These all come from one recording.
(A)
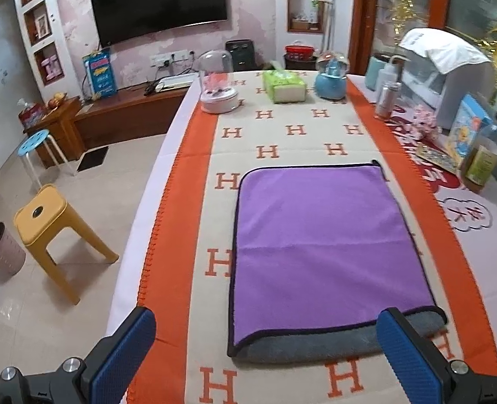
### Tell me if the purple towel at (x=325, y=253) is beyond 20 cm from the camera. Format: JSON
{"estimate": true}

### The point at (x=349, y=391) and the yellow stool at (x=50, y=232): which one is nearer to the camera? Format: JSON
{"estimate": "point at (x=349, y=391)"}

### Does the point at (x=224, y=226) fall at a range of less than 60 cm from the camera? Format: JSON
{"estimate": true}

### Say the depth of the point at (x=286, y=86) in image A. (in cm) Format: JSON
{"estimate_cm": 67.7}

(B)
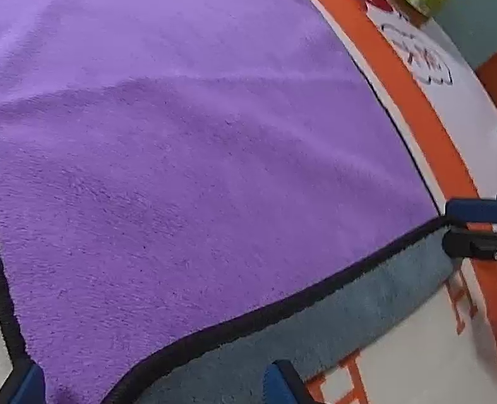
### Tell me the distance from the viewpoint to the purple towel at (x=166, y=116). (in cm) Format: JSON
{"estimate_cm": 19.1}

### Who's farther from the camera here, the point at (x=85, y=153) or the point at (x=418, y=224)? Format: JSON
{"estimate": "point at (x=418, y=224)"}

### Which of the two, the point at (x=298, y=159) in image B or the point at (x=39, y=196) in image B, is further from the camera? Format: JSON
{"estimate": "point at (x=298, y=159) in image B"}

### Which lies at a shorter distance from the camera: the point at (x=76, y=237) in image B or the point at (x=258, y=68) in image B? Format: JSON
{"estimate": "point at (x=76, y=237) in image B"}

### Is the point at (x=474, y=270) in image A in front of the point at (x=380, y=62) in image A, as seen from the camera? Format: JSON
{"estimate": true}

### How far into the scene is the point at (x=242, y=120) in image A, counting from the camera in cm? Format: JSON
{"estimate_cm": 65.2}

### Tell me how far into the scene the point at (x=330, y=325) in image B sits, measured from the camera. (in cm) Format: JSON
{"estimate_cm": 17.2}

